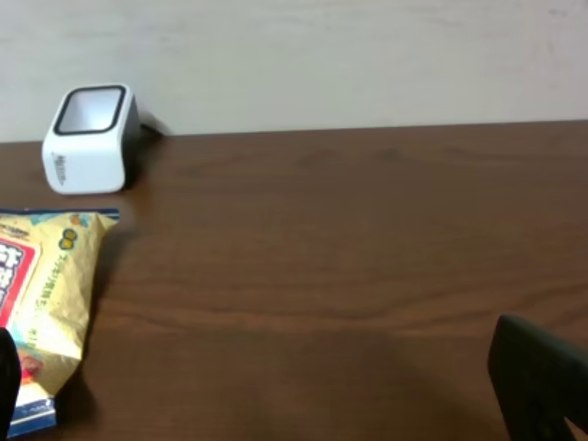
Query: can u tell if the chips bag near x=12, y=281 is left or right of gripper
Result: Left
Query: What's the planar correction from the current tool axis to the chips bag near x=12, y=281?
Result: 16.3 centimeters left; 11.9 centimeters down
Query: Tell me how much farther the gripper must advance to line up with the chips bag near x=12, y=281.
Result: 19.9 centimeters
